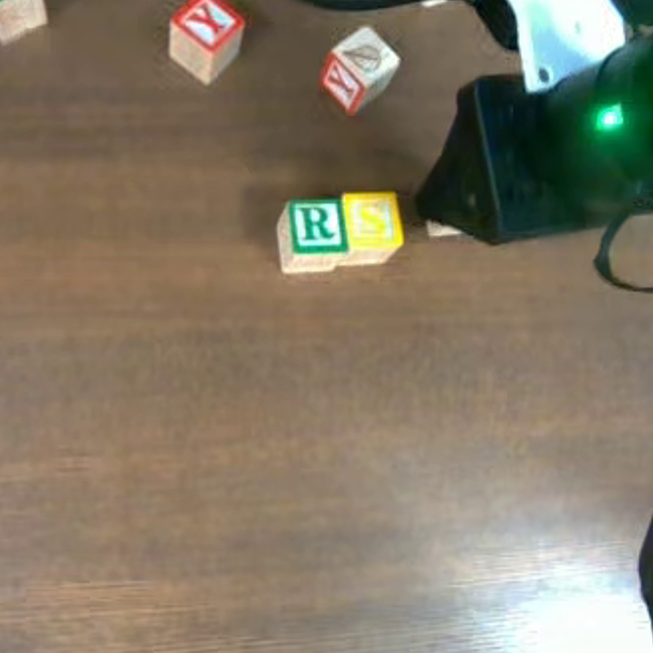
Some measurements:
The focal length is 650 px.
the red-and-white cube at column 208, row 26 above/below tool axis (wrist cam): 2.5 inches up.
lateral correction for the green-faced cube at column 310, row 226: Right.
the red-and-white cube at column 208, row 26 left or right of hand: Left.
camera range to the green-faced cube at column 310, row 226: 13.3 inches.
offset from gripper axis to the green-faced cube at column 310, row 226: 0.6 inches right, 1.2 inches down.
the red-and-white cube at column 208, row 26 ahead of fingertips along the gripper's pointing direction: 12.6 inches.
